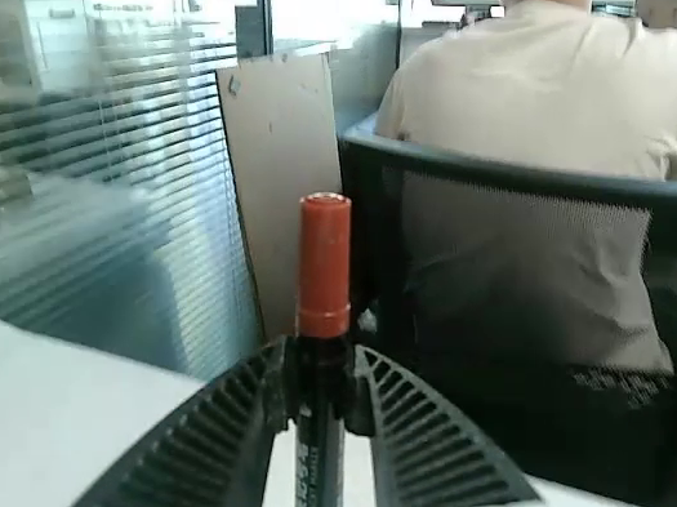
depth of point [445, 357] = 812 millimetres
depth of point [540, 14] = 732 millimetres
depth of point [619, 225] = 627 millimetres
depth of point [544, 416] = 748 millimetres
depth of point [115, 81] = 967 millimetres
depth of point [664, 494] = 701 millimetres
